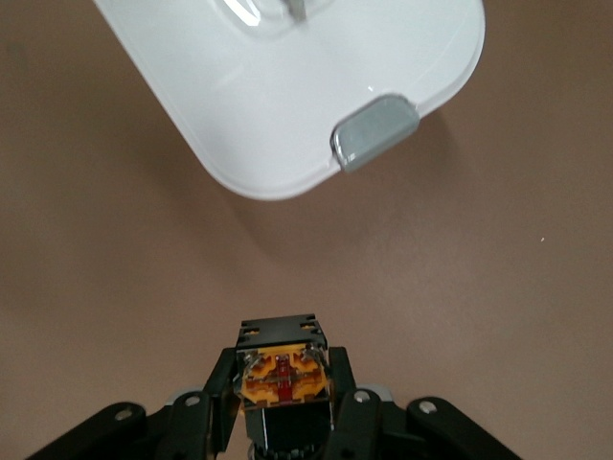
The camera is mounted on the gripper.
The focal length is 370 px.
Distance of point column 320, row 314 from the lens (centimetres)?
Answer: 44 centimetres from the camera.
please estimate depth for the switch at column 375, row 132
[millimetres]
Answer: Approximately 264 millimetres.
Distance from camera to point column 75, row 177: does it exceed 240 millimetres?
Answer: yes
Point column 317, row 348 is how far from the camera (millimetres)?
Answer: It's about 138 millimetres away.
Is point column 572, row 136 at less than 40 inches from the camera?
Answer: yes
